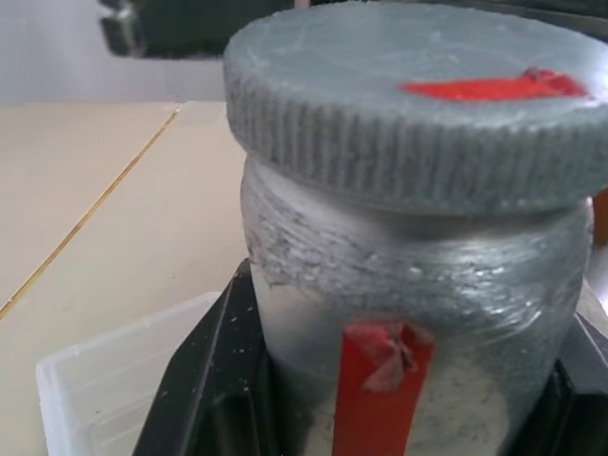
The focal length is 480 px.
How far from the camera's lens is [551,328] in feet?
0.18

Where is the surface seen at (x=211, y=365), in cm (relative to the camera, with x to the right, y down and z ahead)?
(-1.2, 1.8, 6.4)

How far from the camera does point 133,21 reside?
7.8 cm

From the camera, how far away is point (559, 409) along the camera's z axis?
0.06 meters

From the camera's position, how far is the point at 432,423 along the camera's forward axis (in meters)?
0.06

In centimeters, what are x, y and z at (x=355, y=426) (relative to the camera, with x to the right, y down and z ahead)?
(0.7, 2.5, 6.0)

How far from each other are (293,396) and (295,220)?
26 mm

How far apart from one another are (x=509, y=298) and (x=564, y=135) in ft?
0.06

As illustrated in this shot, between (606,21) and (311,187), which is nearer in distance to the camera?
(311,187)

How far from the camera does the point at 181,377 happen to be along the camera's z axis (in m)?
0.06

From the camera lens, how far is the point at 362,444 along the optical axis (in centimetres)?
6.1

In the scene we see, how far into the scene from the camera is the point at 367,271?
5.2 cm

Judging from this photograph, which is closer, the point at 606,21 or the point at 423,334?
the point at 423,334

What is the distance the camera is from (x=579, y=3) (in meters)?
0.08

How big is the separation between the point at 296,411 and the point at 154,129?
22.18 inches

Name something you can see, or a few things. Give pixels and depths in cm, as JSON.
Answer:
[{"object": "jar", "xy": [411, 303], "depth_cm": 5.2}]

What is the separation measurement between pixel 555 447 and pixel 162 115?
62.1 cm
